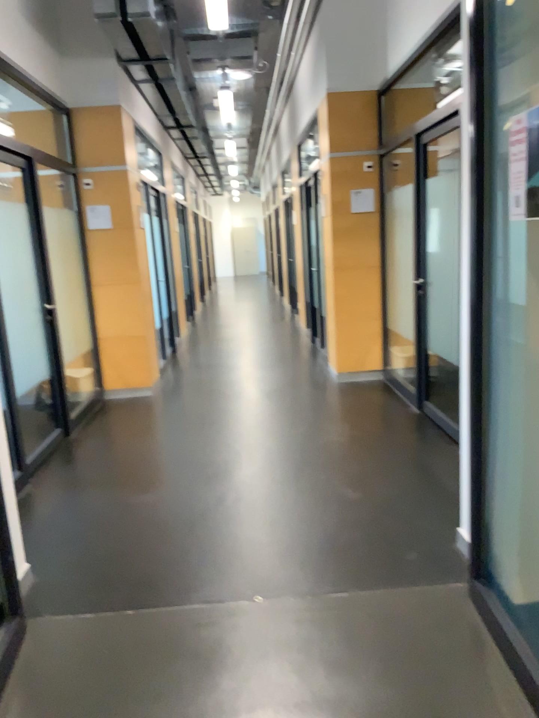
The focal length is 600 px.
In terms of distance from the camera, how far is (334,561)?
2.64 m

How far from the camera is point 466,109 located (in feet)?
7.15

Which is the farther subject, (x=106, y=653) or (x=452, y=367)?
(x=452, y=367)

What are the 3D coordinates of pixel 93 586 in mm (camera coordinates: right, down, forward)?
(-754, 972, 2555)

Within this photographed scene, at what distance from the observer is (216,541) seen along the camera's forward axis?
2.87 meters

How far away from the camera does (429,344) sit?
4.40 metres

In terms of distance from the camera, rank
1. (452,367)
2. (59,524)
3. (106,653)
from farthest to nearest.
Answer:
1. (452,367)
2. (59,524)
3. (106,653)

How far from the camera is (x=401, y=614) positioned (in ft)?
7.39

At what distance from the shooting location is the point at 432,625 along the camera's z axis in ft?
7.14

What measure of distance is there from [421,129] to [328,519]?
264 centimetres

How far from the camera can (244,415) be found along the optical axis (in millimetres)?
4941

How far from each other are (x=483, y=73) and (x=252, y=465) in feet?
8.47

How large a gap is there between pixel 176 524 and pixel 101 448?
1461 mm

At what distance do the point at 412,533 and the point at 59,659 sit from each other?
5.27 feet

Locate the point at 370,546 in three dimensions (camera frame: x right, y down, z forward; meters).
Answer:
(0.45, 0.86, 2.74)

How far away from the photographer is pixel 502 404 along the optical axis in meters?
2.15

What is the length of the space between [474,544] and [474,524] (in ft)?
0.26

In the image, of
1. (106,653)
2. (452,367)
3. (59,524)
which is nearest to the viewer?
(106,653)

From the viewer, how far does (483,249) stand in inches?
83.7

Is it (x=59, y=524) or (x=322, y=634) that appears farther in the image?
(x=59, y=524)

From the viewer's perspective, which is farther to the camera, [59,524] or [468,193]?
[59,524]

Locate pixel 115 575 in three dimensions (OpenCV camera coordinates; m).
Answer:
(-0.68, 0.95, 2.63)

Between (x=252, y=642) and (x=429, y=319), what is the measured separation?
285 centimetres
